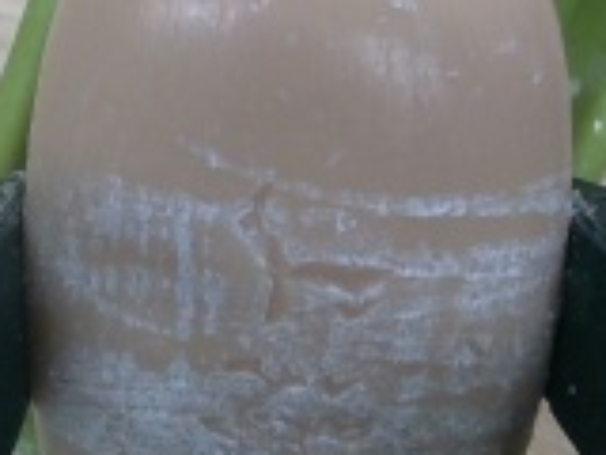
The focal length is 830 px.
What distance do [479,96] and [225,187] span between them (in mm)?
24

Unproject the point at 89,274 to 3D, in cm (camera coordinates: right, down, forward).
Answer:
(-2.0, 0.4, 7.7)

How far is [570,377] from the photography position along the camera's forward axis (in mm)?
89

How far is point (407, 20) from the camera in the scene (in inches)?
2.80

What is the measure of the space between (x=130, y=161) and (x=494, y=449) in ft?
0.153

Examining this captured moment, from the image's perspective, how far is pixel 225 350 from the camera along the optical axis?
7.6 centimetres

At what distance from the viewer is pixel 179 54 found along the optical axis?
7.0 cm

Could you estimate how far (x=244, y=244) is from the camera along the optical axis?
7.3 cm

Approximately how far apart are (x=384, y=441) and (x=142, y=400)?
0.93 inches

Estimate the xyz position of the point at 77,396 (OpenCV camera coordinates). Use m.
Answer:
(-0.023, 0.017, 0.081)

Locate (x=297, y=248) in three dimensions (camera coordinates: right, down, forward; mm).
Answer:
(-1, 2, 74)

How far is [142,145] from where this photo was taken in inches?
2.84

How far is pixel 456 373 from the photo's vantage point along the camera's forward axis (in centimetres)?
8.1

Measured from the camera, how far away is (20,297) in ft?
0.273

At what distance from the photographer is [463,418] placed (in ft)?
0.270
